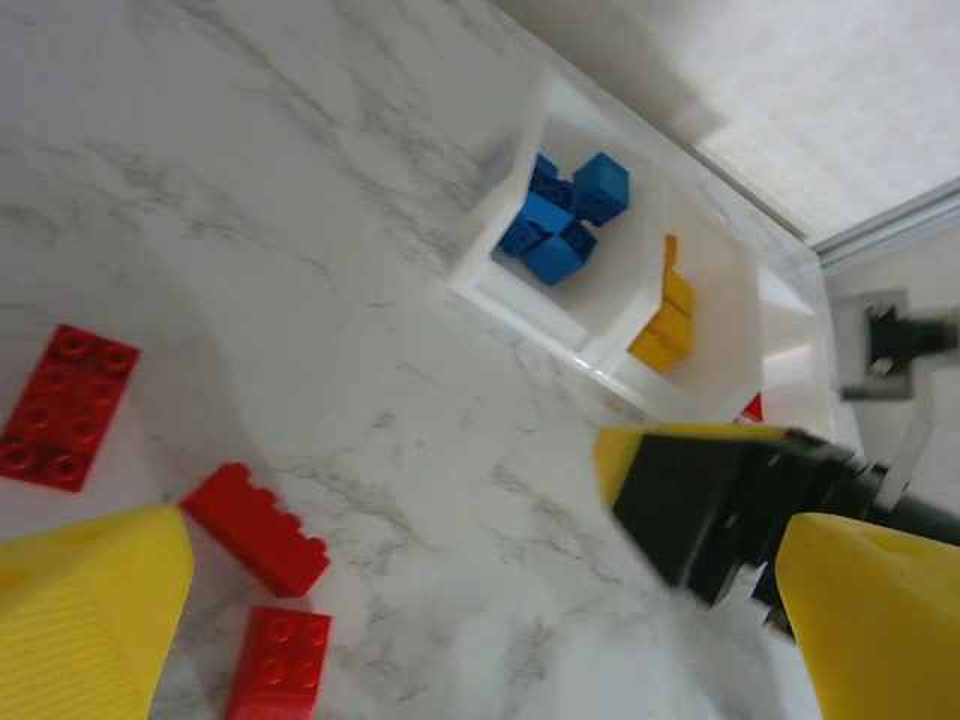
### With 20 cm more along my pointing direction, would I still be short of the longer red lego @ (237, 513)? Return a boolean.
False

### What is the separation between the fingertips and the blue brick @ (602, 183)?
38 cm.

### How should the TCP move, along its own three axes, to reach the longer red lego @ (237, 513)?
Left: 10 cm, down: 10 cm, forward: 11 cm.

